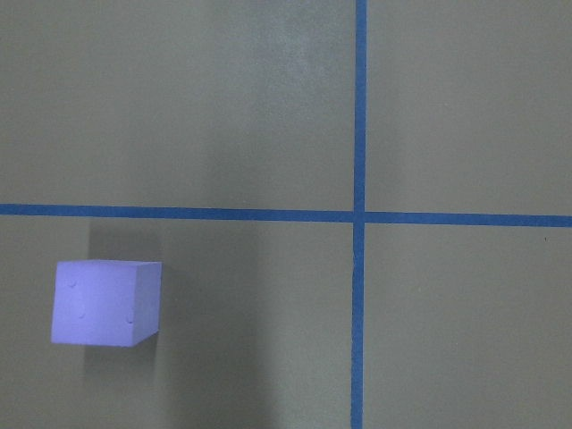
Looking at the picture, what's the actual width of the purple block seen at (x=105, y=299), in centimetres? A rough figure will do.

8 centimetres

